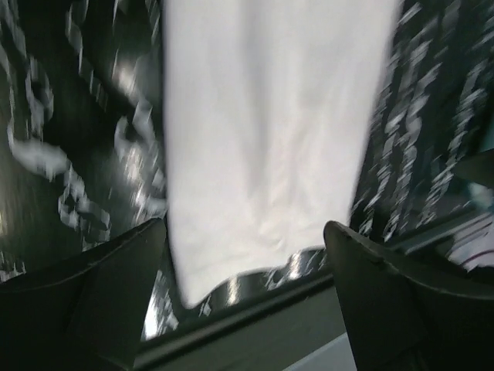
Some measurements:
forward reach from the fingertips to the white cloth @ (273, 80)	5.8 inches
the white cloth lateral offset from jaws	0.9 inches right
